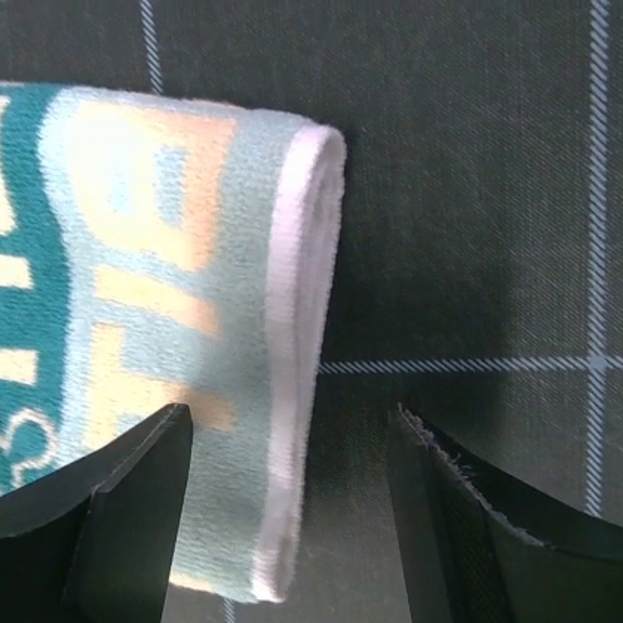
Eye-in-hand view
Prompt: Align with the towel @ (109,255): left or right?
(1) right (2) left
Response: 2

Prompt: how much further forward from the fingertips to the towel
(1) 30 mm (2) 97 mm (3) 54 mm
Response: 1

